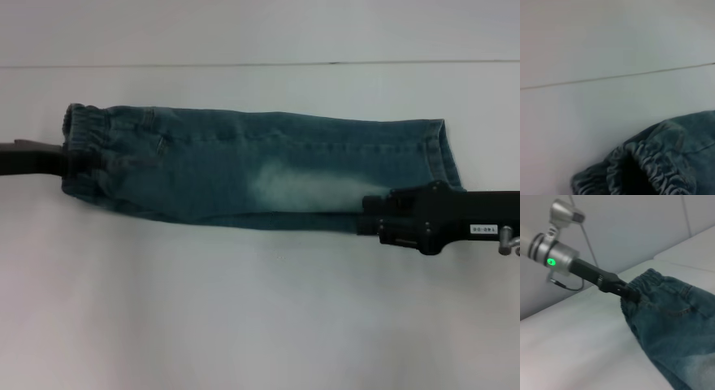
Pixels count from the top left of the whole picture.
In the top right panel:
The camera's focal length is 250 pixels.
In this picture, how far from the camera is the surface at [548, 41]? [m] About 0.449 meters.
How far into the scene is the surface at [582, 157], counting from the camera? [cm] About 28.9 centimeters.
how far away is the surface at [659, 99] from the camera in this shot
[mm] About 401 millimeters.
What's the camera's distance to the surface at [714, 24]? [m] About 0.706 meters.
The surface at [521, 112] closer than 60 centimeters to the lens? Yes.
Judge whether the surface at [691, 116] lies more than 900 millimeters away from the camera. No.
